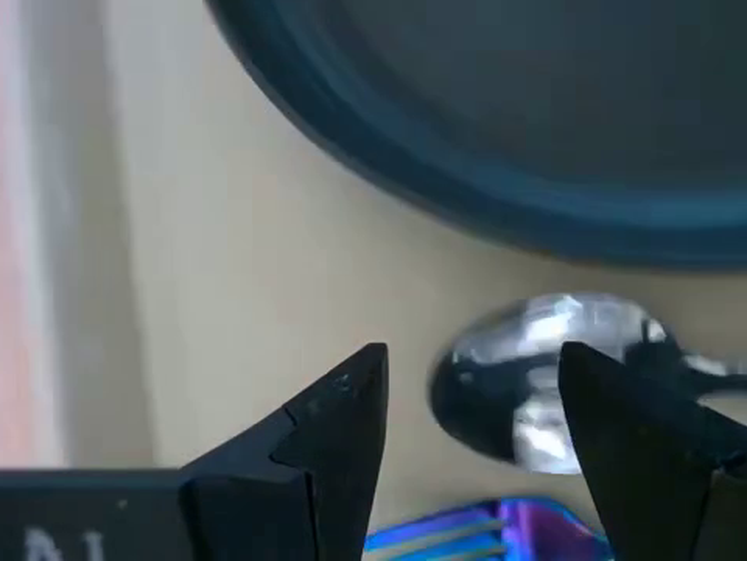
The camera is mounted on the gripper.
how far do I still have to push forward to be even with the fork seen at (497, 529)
0.6 cm
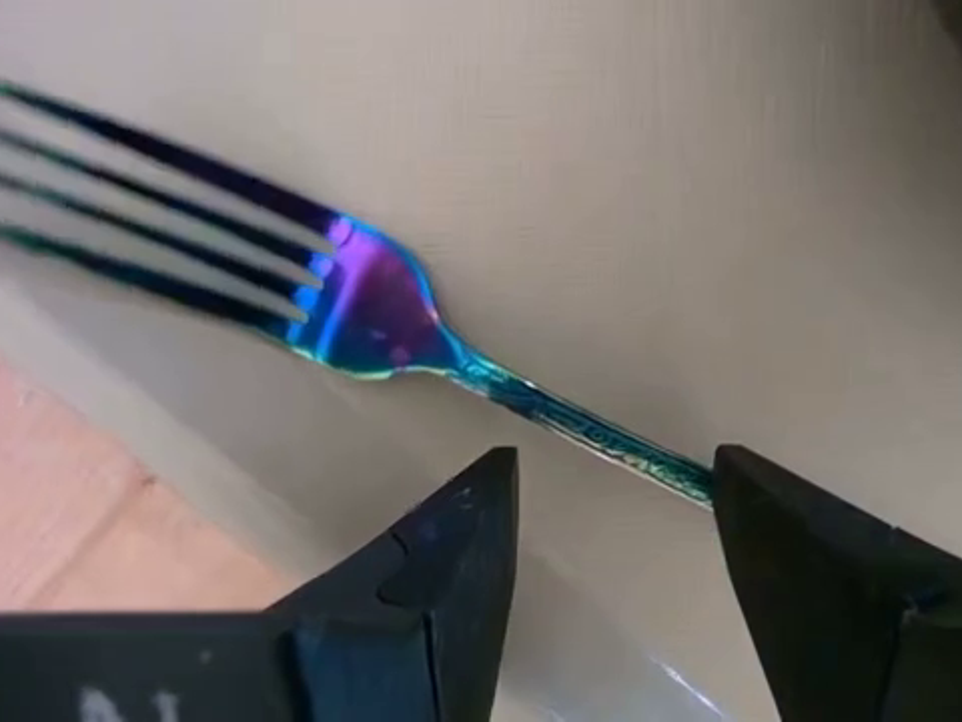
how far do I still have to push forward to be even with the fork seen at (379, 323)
1.4 cm
